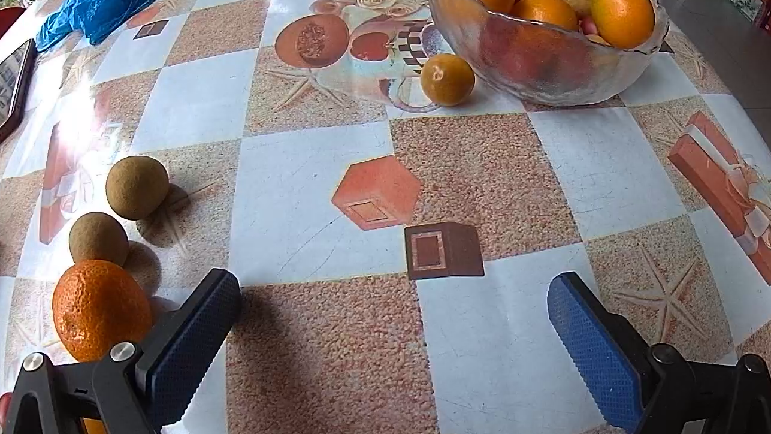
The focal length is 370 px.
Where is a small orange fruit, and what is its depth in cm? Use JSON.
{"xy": [446, 75], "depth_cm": 14.7}
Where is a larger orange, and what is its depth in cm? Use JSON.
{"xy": [100, 308], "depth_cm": 7.6}
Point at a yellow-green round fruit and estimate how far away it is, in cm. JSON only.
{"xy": [136, 183], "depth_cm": 11.3}
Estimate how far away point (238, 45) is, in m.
0.192
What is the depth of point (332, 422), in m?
0.088
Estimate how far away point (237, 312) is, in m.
0.105
